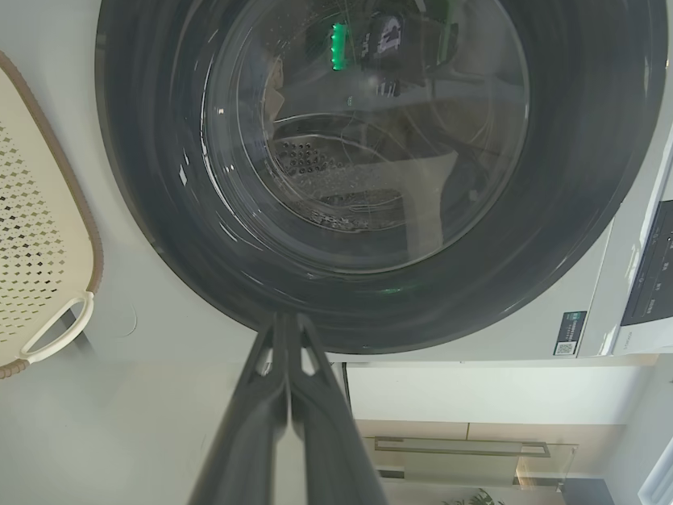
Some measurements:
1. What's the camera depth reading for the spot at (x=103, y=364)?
559 mm.
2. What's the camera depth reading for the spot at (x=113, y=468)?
621 mm.
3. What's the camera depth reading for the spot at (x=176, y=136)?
375 mm.
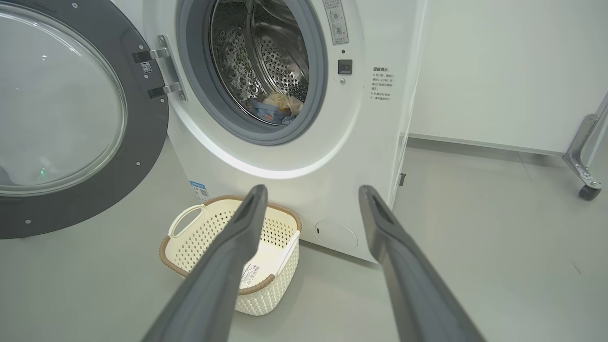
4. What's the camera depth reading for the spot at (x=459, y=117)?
902 mm.
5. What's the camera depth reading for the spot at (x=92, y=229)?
780 mm.
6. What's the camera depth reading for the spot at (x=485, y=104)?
841 mm.
